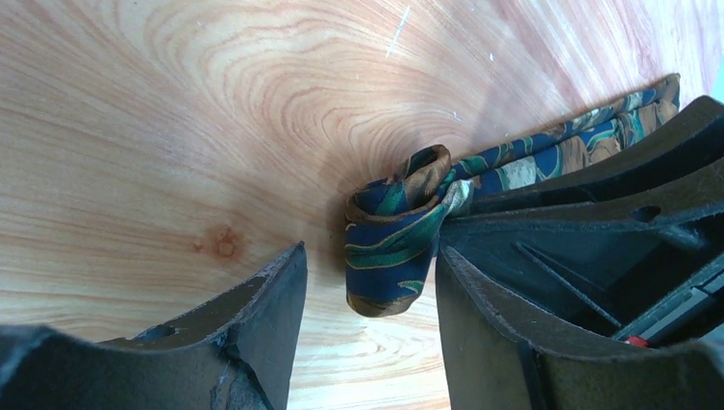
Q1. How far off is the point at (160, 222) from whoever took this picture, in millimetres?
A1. approx. 118 millimetres

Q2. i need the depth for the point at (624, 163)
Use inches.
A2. approx. 6.4 inches

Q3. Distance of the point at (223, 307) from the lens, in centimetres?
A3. approx. 8.9 centimetres

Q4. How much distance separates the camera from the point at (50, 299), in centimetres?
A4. approx. 10.4 centimetres

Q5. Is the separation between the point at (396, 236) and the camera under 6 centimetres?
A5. no

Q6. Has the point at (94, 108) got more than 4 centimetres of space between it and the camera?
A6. yes

